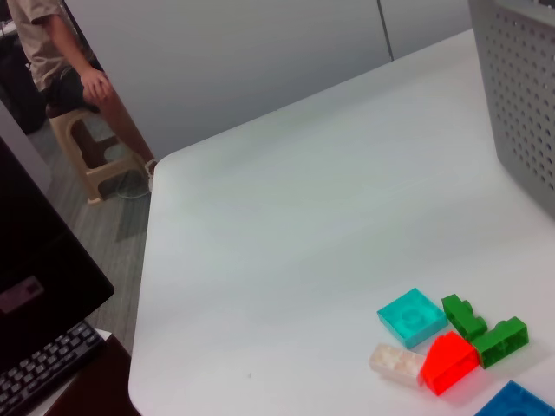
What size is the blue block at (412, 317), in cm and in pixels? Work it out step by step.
Physical size ≈ 3.2 cm
Edge pixels: (391, 332), (433, 304)
Size in the image = √((433 - 391)² + (332 - 304)²) = 50 px
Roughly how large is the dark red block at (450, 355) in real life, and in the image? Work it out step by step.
Physical size ≈ 3.3 cm
Edge pixels: (422, 378), (468, 342)
Size in the image = √((468 - 422)² + (378 - 342)²) = 58 px
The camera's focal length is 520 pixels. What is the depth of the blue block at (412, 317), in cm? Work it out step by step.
Distance = focal length · physical size / size in the image = 520 · 3.2 / 50 = 33.3 cm
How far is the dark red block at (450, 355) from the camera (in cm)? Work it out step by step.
Distance = focal length · physical size / size in the image = 520 · 3.3 / 58 = 29.6 cm
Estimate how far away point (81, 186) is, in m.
2.537
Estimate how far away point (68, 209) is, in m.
2.392
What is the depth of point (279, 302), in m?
0.404
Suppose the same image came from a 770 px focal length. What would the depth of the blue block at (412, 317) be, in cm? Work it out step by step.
Distance = focal length · physical size / size in the image = 770 · 3.2 / 50 = 49.3 cm
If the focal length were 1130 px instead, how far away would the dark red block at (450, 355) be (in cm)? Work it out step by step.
Distance = focal length · physical size / size in the image = 1130 · 3.3 / 58 = 64.3 cm
